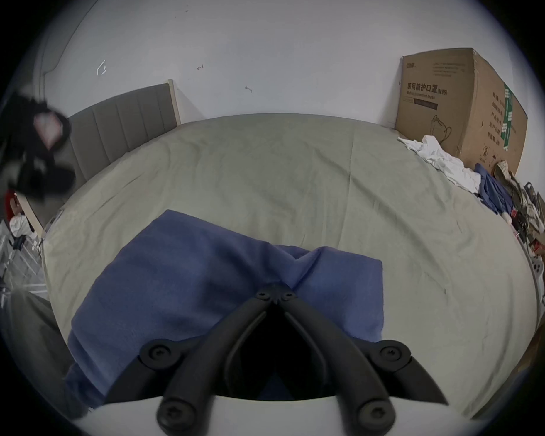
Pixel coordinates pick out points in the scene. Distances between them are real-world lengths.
Next, the distance between the spot at (411, 292) and the spot at (187, 188).
~33.5cm
What distance is the spot at (257, 109) from the camera at?
~91.2cm
the spot at (187, 188) further than 10cm from cam
True or false?
true
I need to know which is nearer the camera, the spot at (411, 292) or the spot at (277, 155).
the spot at (411, 292)
What's the depth of the spot at (360, 88) in this frame?
~67.9cm
Camera distance of the spot at (191, 129)?
~72.1cm
What is the depth value of the spot at (203, 139)?
~49.3cm
